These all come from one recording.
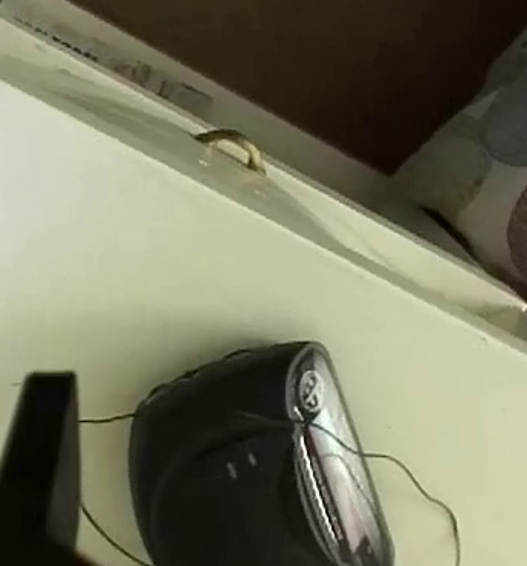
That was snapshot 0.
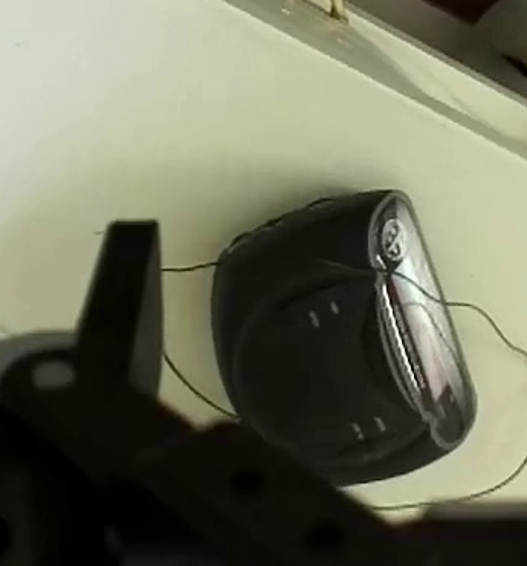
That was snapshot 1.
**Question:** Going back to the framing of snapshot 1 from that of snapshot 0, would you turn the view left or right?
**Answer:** left

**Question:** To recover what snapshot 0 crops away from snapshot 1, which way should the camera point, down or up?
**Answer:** down

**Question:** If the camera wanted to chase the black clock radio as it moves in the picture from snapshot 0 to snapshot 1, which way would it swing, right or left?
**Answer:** right

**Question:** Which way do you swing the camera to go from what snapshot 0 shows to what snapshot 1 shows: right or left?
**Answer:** left

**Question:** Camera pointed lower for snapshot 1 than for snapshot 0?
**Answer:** yes

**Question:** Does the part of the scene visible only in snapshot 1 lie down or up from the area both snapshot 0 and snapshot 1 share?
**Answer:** down

